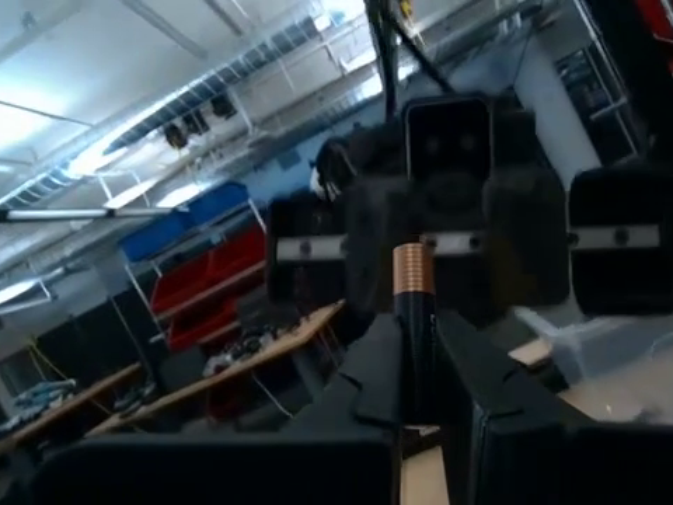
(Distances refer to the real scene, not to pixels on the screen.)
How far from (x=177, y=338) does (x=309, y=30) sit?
2498 millimetres

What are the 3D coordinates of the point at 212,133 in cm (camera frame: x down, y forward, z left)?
(-108.6, 423.0, 113.0)

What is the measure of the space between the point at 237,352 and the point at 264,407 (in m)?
0.65

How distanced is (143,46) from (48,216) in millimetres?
1448

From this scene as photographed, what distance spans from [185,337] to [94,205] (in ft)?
5.26

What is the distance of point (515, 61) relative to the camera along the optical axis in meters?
4.30

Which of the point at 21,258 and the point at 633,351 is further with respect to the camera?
the point at 21,258

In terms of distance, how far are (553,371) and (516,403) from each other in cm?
59.6

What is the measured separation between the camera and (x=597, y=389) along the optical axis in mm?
370

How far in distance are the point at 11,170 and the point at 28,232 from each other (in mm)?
676

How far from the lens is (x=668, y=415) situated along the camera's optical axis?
14.47 inches

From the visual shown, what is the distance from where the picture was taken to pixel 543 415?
0.192ft

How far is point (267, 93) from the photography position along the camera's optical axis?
4107 mm

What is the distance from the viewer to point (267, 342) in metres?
2.68

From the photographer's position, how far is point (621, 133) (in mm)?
4157

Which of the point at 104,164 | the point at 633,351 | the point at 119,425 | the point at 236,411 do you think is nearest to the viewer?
the point at 633,351

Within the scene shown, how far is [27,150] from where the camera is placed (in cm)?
368.9

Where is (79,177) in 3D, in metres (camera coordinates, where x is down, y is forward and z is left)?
(-0.623, 3.874, 2.134)

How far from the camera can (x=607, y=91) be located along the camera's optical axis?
4.15m

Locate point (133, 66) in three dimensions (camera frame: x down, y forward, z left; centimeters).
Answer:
(-134.8, 336.3, 146.5)

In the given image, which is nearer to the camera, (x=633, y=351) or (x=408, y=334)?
(x=408, y=334)

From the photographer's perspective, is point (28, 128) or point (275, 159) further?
point (275, 159)

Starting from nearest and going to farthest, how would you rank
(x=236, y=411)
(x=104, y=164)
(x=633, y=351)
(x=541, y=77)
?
1. (x=633, y=351)
2. (x=236, y=411)
3. (x=104, y=164)
4. (x=541, y=77)
